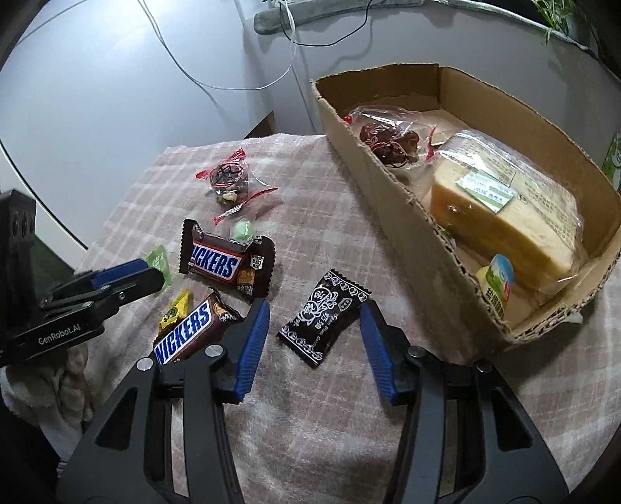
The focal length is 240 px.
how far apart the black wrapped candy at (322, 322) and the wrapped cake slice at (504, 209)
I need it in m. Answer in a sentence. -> The vector from the black wrapped candy at (322, 322) to the wrapped cake slice at (504, 209) has a length of 0.114 meters.
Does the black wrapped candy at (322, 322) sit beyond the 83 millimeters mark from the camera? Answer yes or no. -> yes
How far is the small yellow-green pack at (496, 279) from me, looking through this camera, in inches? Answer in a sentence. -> In camera coordinates, the small yellow-green pack at (496, 279) has a depth of 3.3 inches.
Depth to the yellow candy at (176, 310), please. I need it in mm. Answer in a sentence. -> The range from the camera to the yellow candy at (176, 310) is 132 millimeters.
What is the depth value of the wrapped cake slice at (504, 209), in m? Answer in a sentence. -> The distance from the camera to the wrapped cake slice at (504, 209) is 0.094 meters.
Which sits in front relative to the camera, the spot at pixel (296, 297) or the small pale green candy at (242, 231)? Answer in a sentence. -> Between the spot at pixel (296, 297) and the small pale green candy at (242, 231), the one more in the foreground is the spot at pixel (296, 297).
